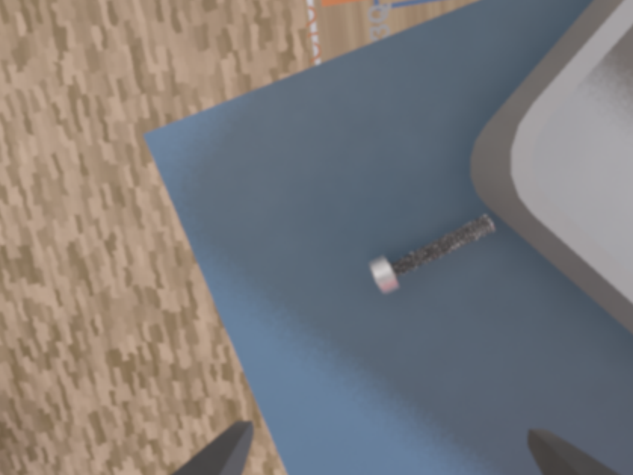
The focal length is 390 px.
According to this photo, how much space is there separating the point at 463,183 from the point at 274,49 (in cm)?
80.3

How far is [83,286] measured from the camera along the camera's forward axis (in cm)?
101.4

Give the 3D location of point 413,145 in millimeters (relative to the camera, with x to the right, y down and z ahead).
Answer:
(50, -46, 202)

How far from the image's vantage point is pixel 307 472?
233 mm

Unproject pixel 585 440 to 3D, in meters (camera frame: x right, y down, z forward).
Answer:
(0.157, 0.118, 0.213)

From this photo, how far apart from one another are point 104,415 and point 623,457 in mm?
1185

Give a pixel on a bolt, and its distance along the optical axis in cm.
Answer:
[432, 250], 19.5 cm

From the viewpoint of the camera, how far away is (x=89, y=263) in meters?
1.004

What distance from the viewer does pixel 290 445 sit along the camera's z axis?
0.232 m

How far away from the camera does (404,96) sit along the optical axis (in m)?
0.199

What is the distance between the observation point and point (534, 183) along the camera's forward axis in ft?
0.482

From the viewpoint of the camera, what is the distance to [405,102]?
20.0 centimetres

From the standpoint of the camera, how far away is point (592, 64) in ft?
0.459
